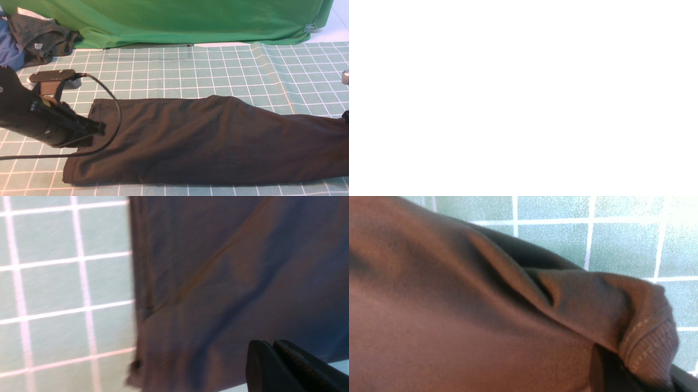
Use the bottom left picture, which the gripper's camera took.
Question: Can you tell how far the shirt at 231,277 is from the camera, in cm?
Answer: 21.4 cm

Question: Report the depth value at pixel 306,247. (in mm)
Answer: 224 mm

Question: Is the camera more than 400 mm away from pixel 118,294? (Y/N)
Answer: N

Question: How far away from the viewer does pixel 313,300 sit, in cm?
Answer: 22.6 cm

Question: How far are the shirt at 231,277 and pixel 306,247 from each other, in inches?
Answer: 3.0 in

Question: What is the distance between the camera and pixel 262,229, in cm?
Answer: 21.6 cm

